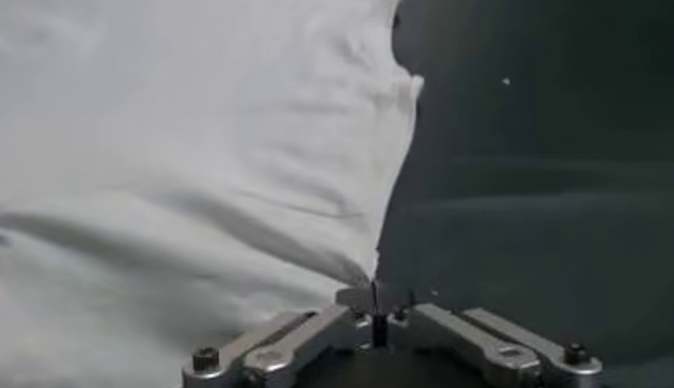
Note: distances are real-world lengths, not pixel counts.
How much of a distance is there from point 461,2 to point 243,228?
0.361 metres

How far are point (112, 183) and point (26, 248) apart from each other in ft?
0.187

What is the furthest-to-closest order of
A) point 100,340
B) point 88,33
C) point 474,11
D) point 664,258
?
point 474,11 → point 88,33 → point 664,258 → point 100,340

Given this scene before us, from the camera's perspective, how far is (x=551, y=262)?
0.305 metres

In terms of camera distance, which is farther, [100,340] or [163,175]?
[163,175]

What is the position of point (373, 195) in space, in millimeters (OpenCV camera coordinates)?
(22, 1, 332)

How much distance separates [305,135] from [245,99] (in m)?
0.058

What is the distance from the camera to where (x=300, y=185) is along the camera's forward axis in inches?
13.11

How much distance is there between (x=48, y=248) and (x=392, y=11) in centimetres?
35.3

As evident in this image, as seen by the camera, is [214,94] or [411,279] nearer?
[411,279]

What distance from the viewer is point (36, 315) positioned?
0.263m

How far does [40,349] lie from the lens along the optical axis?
25.2 centimetres

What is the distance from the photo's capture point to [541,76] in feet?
1.472

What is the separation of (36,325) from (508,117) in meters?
0.319

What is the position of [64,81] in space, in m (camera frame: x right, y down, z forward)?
(-0.194, -0.081, 0.397)

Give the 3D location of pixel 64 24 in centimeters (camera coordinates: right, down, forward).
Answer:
(-22.4, -13.9, 45.5)

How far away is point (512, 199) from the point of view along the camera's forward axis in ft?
1.115

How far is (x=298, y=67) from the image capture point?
1.399ft

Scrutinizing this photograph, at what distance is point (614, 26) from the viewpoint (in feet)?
1.735

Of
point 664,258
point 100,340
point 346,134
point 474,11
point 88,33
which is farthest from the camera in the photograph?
point 474,11

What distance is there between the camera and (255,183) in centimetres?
33.3

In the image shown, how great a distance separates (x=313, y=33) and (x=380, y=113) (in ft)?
0.398
